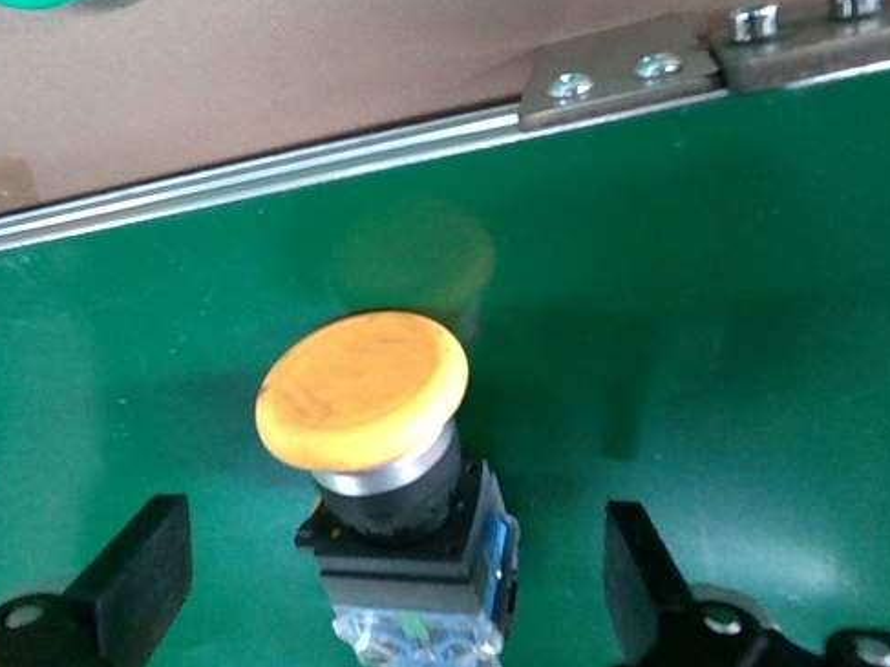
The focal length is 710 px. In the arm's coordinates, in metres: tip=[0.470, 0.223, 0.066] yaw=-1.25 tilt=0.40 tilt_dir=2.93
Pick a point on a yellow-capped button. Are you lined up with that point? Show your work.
Yellow-capped button: pixel (382, 468)
Spot straight below the gripper: (404, 518)
Gap right in the image ≈ 0.004 m
Gap up in the image ≈ 0.037 m
Image right, in the arm's axes = (cos(yaw), sin(yaw)) = (cos(-1.25), sin(-1.25)) = (0.315, -0.949)
Image up, in the arm's axes = (-sin(yaw), cos(yaw)) = (0.949, 0.315)
Move = gap right · image right + gap up · image up = 0.004 · (0.315, -0.949) + 0.037 · (0.949, 0.315) = (0.036, 0.008) m
Goal = tip + move = (0.470, 0.223) + (0.036, 0.008) = (0.506, 0.231) m
Distance to move = √(0.036² + 0.008²) = 0.037 m
Lined up (within 0.02 m)? 0.037 ≥ 0.02, so no
